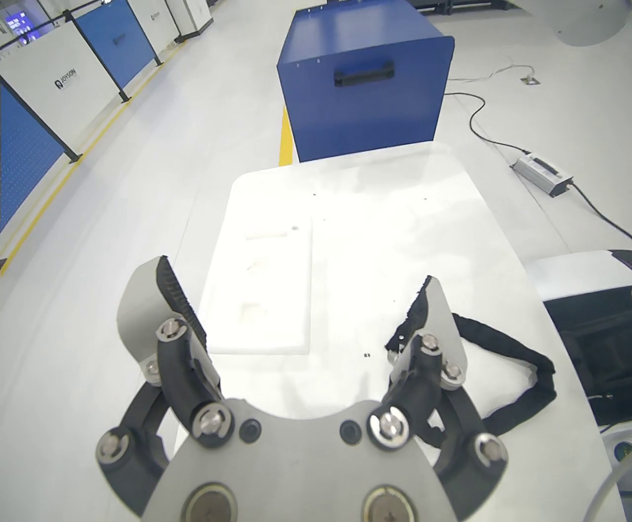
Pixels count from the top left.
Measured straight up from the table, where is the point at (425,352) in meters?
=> It's 0.307 meters up.
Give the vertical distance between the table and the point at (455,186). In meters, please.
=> Its height is 0.000 meters.
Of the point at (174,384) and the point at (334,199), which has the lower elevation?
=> The point at (334,199) is lower.
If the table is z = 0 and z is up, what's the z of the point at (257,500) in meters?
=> Its height is 0.333 meters.
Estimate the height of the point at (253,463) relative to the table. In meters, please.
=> Its height is 0.332 meters.
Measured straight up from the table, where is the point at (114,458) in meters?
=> Its height is 0.327 meters.
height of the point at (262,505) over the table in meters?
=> It's 0.333 meters up.
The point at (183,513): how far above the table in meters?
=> It's 0.336 meters up.
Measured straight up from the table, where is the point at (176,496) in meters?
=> Its height is 0.335 meters.
